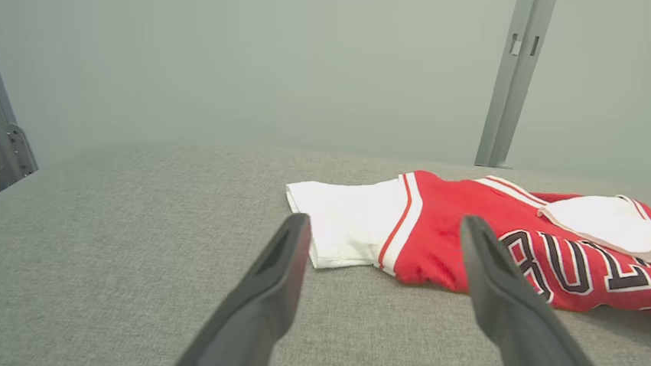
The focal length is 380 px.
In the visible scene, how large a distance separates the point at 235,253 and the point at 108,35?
63.4 cm

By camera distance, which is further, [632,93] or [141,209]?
[632,93]

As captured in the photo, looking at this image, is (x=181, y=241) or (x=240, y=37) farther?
(x=240, y=37)

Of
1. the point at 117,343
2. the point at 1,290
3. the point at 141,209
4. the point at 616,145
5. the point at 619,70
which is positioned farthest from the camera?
the point at 616,145

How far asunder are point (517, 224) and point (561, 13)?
566 mm

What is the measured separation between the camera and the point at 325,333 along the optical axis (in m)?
0.225

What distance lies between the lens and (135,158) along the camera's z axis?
44.5 centimetres

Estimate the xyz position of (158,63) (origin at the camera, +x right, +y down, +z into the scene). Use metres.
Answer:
(-0.307, -0.222, 0.747)

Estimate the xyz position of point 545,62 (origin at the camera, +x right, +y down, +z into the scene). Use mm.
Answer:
(420, -233, 679)

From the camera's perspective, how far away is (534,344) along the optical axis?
63mm

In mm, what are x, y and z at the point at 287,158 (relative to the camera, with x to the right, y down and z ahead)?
(-44, -29, 449)

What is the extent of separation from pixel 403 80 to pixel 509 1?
227mm

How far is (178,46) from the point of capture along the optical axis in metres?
0.728

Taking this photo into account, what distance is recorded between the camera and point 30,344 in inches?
8.77

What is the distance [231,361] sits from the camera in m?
0.065

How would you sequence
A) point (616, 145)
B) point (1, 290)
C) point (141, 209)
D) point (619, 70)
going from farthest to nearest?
point (616, 145) → point (619, 70) → point (141, 209) → point (1, 290)

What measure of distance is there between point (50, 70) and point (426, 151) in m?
0.745

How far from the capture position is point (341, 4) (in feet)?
2.188

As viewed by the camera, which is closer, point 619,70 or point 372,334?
point 372,334

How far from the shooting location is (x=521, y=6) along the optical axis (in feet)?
2.091

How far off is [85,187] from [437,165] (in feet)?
1.240

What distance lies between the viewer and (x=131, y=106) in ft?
2.593

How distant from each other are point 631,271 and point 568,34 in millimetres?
610
